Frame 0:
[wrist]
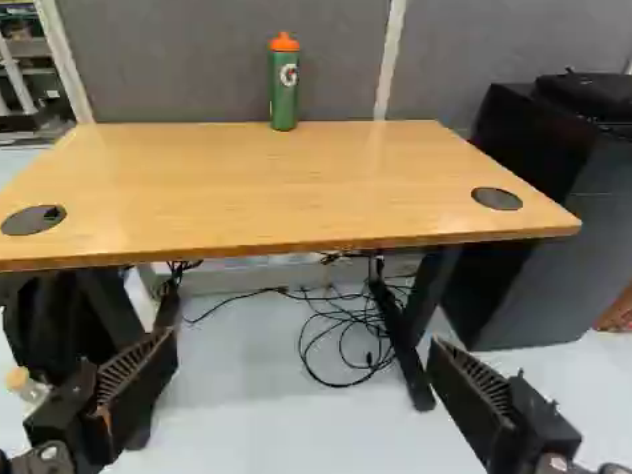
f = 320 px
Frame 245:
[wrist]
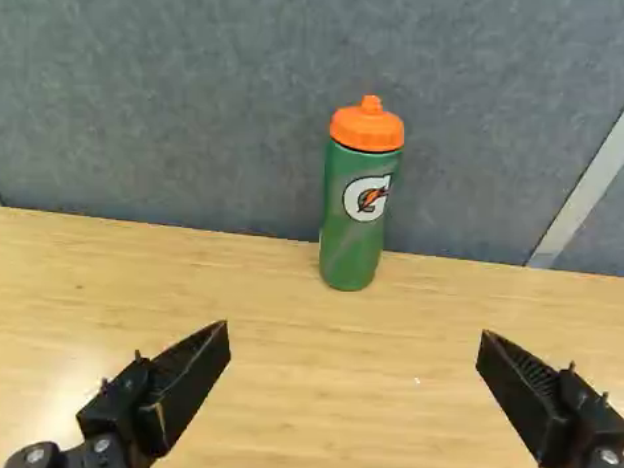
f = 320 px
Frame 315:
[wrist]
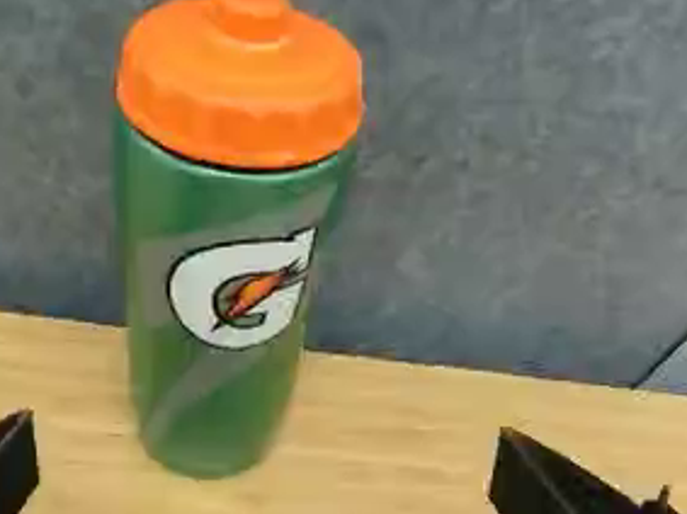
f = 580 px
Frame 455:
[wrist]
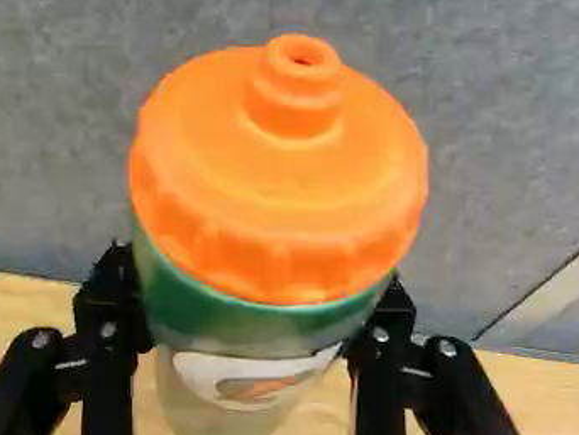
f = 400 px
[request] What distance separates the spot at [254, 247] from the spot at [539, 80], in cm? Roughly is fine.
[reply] 23
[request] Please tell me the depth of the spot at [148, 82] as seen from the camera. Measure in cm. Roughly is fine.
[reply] 23
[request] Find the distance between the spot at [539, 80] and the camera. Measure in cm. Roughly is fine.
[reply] 23
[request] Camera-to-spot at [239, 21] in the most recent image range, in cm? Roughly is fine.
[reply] 20
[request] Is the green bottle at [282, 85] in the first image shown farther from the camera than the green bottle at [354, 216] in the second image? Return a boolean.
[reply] true
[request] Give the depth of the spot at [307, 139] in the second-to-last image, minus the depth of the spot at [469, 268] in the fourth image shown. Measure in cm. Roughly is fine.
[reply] -21
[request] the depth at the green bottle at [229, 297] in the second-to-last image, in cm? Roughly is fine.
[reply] 18
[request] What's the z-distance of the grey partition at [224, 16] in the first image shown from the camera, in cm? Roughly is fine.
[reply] 84
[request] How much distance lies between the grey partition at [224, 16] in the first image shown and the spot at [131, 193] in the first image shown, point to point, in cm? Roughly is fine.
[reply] 54
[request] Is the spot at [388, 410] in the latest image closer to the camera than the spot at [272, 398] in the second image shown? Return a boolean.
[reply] true
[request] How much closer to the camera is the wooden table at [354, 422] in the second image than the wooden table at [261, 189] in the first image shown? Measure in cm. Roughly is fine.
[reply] 37
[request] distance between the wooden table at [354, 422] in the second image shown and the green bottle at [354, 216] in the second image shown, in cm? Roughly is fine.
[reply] 20
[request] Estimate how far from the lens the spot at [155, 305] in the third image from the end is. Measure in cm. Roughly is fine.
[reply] 38
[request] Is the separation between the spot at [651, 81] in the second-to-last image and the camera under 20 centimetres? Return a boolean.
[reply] false
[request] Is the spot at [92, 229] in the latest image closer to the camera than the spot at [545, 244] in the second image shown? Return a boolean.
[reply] true
